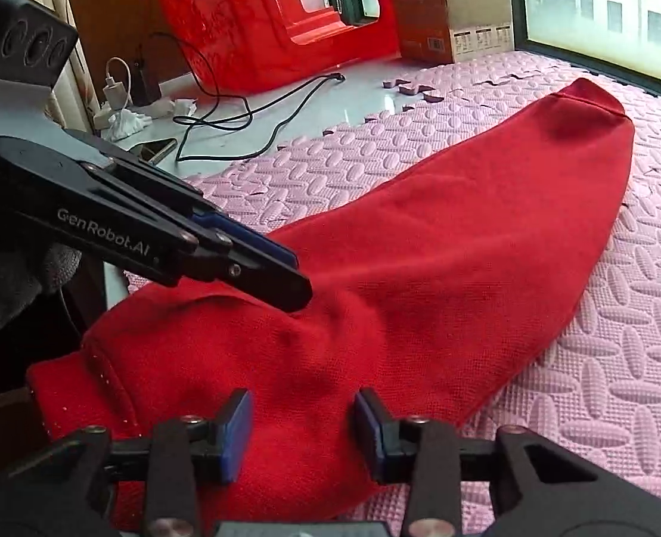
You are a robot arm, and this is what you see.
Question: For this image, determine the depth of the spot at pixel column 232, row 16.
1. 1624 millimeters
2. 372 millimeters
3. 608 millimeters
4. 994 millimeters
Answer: 3

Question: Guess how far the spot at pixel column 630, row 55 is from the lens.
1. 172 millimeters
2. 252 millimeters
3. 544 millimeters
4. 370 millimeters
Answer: 3

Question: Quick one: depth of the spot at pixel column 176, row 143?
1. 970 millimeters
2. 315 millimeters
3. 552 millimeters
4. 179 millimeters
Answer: 3

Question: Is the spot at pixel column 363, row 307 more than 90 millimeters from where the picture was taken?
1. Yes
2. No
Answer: 1

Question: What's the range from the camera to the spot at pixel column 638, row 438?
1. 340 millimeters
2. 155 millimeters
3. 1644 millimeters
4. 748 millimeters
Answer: 2

